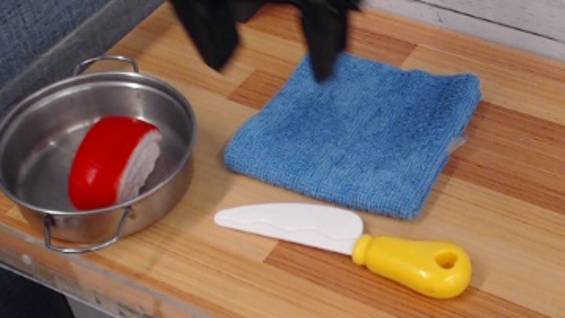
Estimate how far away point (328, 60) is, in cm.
44.0
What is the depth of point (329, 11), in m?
0.419
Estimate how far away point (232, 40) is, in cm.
47.6
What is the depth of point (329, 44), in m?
0.432
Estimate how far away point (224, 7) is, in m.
0.463
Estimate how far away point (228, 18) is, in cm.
46.9
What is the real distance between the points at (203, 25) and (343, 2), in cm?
7.2
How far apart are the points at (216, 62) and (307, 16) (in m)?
0.066
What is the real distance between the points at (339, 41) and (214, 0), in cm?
6.2
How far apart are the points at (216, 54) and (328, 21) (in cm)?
7.1
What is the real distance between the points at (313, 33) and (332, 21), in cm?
1.1
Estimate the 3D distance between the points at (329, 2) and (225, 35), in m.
0.077
